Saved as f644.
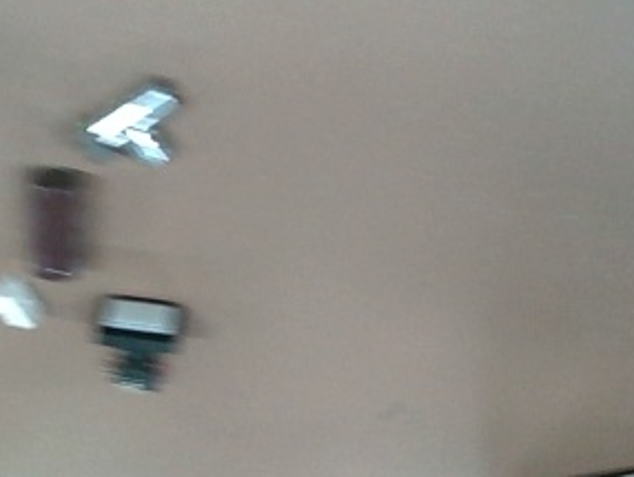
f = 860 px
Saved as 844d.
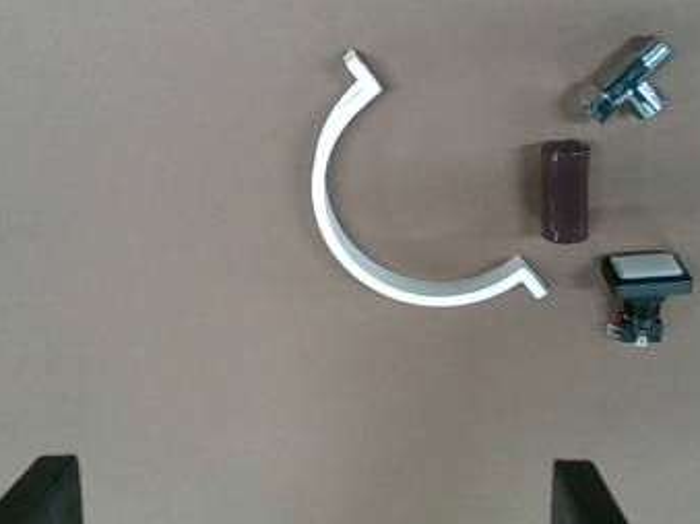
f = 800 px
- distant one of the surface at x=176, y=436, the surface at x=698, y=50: The surface at x=176, y=436.
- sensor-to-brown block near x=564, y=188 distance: 0.494 meters.
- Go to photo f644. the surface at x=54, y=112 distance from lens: 0.479 meters.
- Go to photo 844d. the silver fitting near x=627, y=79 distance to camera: 0.469 meters.
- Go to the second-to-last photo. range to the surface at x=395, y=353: 0.562 meters.
